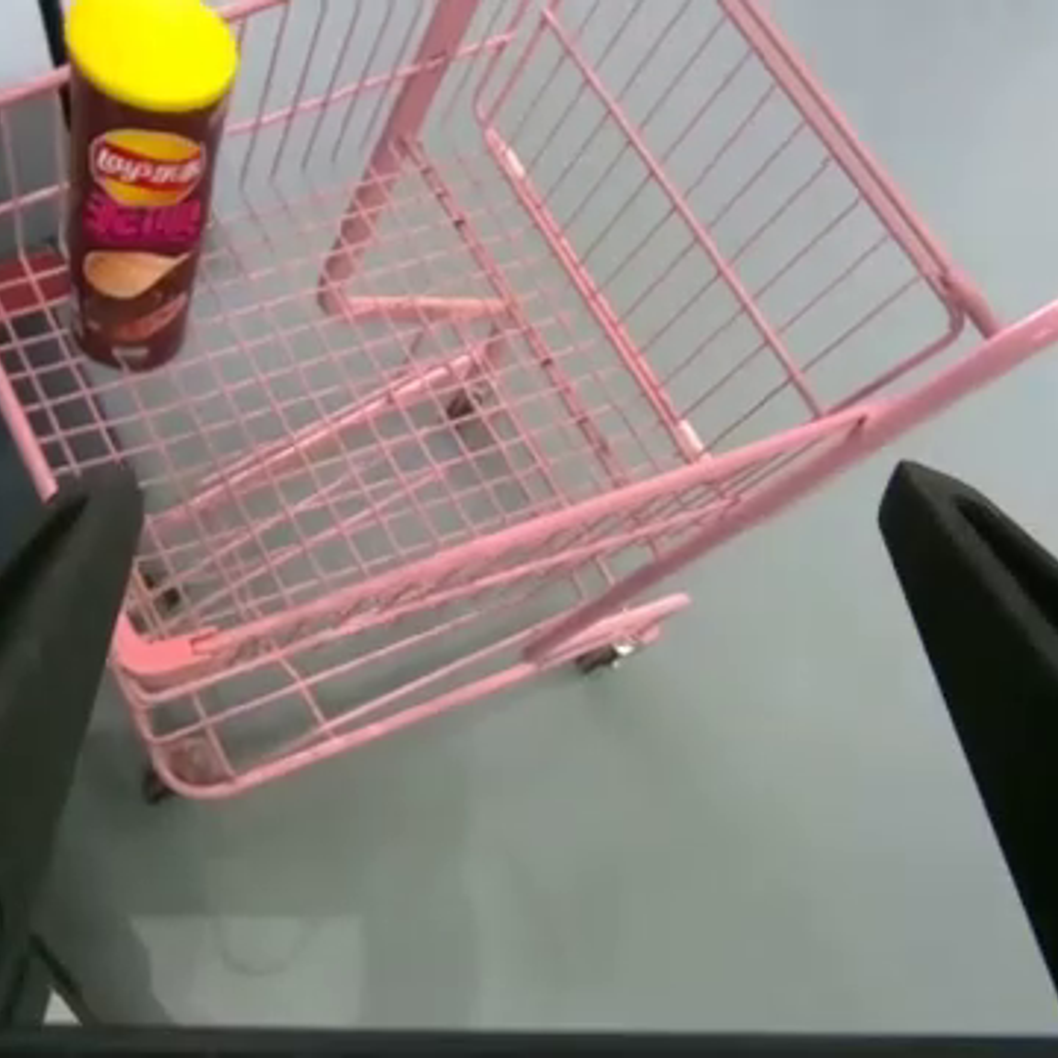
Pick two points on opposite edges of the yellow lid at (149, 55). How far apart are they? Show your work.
True size ≈ 6.6 cm
Opposite edges: (72, 55), (236, 55)
Apparent size = 236 − 72 = 164 px
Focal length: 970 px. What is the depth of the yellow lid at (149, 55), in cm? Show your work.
Distance = focal length × true size ÷ apparent size = 970 × 6.6 ÷ 164 = 39.0 cm
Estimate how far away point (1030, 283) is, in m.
1.638
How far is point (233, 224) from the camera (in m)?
1.321
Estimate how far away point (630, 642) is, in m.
1.175
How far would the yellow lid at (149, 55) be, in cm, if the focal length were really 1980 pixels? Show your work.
Distance = focal length × true size ÷ apparent size = 1980 × 6.6 ÷ 164 = 79.7 cm
